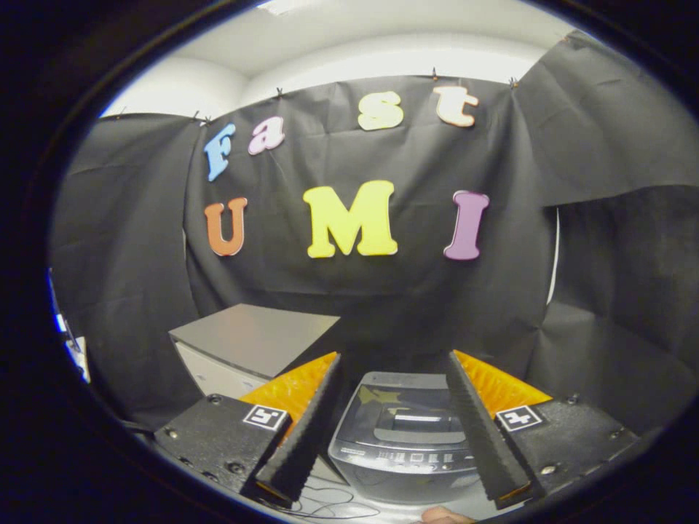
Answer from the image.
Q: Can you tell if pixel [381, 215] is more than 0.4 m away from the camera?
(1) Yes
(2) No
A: (1)
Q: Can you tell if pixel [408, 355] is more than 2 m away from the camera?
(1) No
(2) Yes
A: (1)
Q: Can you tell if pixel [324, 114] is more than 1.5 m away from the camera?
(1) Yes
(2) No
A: (2)
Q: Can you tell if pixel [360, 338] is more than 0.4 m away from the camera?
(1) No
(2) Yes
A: (2)
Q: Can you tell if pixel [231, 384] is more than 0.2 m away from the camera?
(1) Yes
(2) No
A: (1)
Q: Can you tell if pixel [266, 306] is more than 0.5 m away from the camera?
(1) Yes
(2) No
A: (1)
